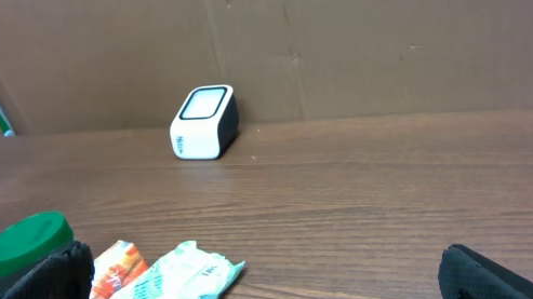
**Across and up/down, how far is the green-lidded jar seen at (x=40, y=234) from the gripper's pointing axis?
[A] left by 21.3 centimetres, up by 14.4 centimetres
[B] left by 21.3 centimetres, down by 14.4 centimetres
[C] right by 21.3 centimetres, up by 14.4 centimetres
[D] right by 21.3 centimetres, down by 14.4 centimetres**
B

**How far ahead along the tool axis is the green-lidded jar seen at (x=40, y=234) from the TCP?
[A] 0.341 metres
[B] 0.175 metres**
B

